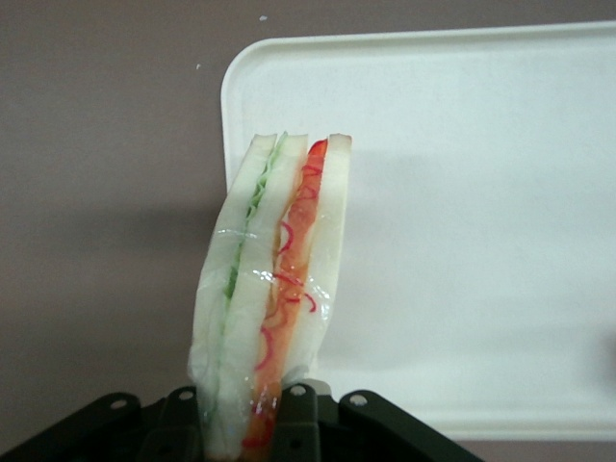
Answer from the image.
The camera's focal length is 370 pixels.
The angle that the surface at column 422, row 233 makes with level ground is 1°.
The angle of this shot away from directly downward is 9°.
